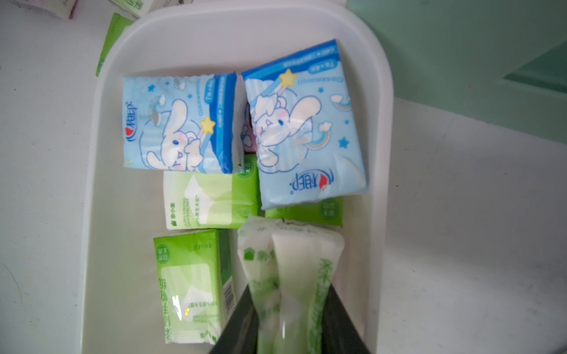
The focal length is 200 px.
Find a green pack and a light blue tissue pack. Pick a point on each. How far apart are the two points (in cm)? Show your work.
Green pack: pixel (193, 256), depth ~ 13.7 cm
Light blue tissue pack: pixel (310, 157), depth ~ 9.6 cm
Gap across the image ~ 9.6 cm
Depth gap = 13.7 - 9.6 = 4.1 cm
Straight-line distance = sqrt(gap across the image**2 + depth gap**2) = sqrt(9.6**2 + 4.1**2) = 10.4 cm
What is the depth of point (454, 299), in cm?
13.8
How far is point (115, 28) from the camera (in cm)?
16.1
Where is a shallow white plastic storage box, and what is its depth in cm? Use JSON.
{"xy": [225, 36], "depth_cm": 11.8}
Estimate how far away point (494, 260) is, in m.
0.14
